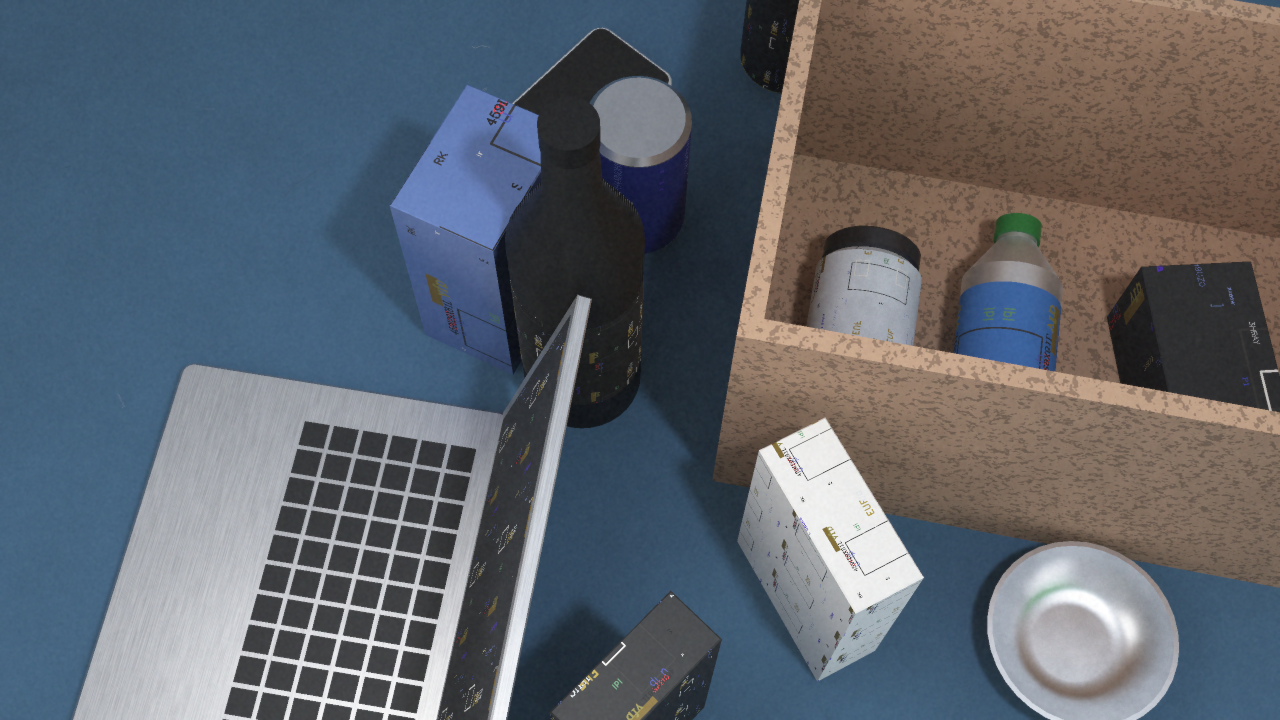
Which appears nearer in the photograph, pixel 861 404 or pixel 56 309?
pixel 861 404

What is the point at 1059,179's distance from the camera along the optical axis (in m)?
1.03

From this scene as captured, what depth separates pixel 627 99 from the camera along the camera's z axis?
93.9 cm

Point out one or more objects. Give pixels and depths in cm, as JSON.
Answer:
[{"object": "can", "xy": [647, 151], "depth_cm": 92.4}]

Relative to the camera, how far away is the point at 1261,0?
1.12 m

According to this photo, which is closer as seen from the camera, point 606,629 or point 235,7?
point 606,629

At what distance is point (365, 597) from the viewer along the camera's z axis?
92.2cm

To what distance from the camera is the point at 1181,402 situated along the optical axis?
75.5 cm

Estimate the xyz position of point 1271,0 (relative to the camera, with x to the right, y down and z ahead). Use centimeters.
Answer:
(46.7, -26.6, 112.5)

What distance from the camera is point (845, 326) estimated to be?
93.7cm

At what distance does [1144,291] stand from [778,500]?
0.976 feet

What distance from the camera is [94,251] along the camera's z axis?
1.03 m

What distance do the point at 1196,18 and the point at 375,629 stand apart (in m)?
0.59

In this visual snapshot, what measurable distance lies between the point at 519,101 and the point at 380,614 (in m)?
0.38

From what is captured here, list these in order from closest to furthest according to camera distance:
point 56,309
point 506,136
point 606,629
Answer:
point 506,136 < point 606,629 < point 56,309

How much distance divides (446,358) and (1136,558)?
45.7 centimetres

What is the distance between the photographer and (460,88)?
3.561 ft

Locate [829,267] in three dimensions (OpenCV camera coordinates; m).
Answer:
(0.120, -0.059, 0.965)
